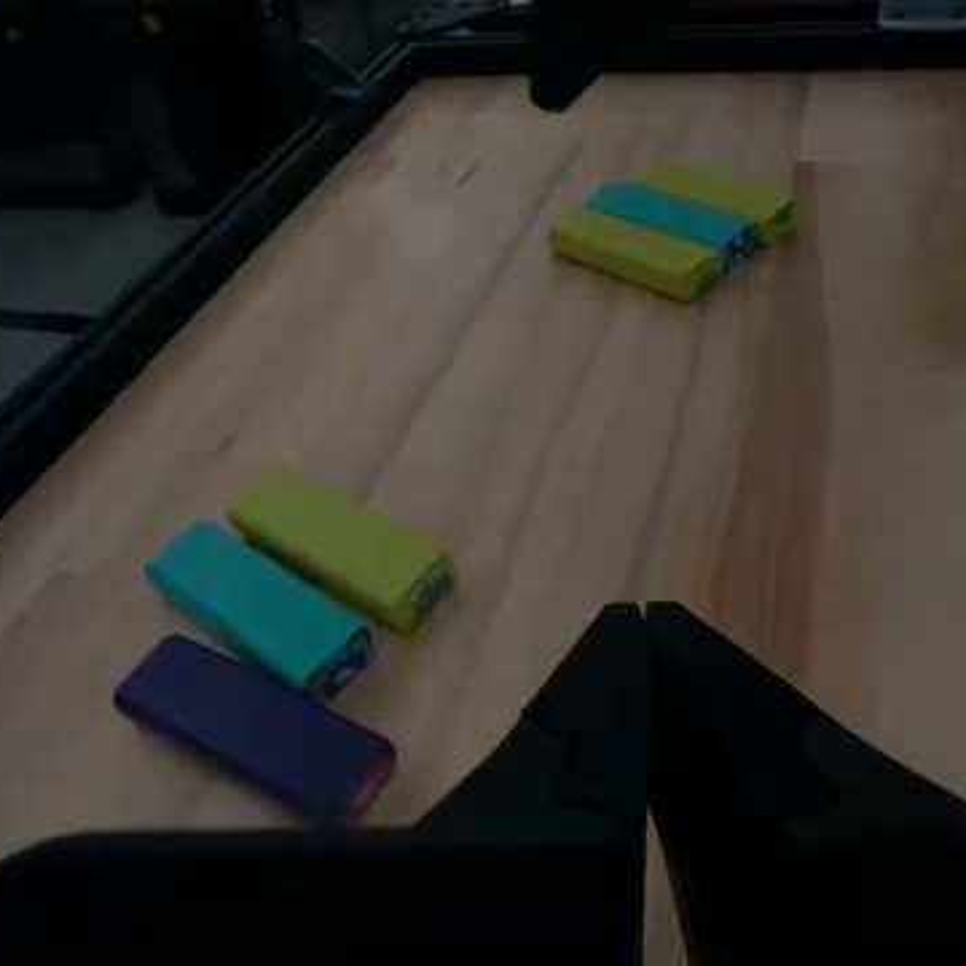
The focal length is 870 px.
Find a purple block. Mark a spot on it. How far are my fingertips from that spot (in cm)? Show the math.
Where the fingertips would meet: pixel (647, 643), depth ≈ 11.0 cm
Purple block: pixel (194, 696), depth ≈ 22.3 cm
Ahead = object depth - fingertip depth = 22.3 - 11.0 = 11.3 cm
Right of the fingertips ≈ -10.6 cm
Down from the fingertips ≈ 3.4 cm
Total distance = √(ahead² + right² + down²) = √(11.3² + (-10.6)² + 3.4²) = 15.9 cm
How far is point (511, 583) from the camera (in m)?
0.257
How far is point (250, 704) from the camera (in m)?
0.220
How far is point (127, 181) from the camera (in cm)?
248.2
